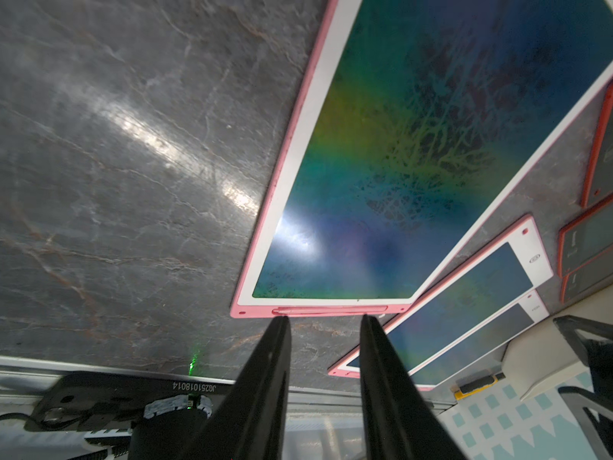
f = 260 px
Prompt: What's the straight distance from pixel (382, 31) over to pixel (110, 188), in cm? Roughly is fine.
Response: 14 cm

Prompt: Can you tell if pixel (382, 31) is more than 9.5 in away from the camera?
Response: No

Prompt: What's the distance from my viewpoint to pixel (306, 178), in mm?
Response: 142 mm

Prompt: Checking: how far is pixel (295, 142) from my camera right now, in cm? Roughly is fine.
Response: 13 cm

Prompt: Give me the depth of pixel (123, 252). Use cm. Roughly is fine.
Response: 14 cm

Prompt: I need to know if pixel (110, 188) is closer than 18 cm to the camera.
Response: Yes

